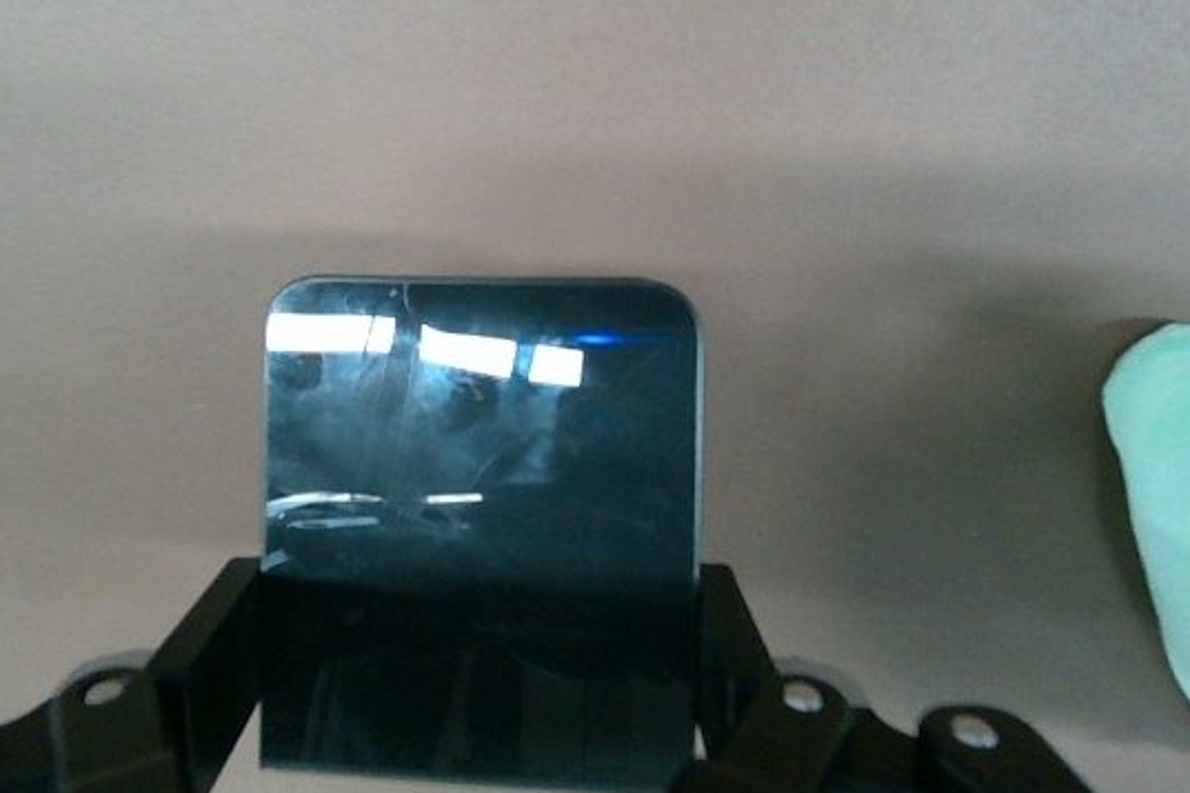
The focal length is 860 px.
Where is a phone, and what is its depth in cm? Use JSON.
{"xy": [480, 558], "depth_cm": 14.3}
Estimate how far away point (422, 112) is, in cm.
20.5
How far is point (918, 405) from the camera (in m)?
0.219
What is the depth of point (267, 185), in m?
0.210
